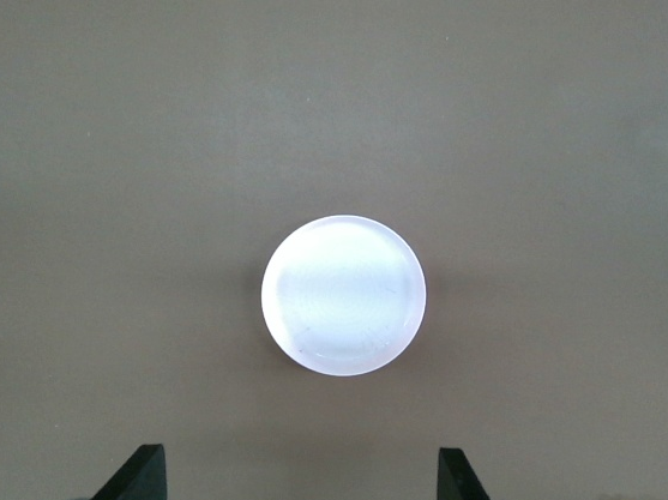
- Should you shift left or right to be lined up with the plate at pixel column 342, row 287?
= right
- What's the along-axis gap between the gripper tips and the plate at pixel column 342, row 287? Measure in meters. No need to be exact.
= 0.38
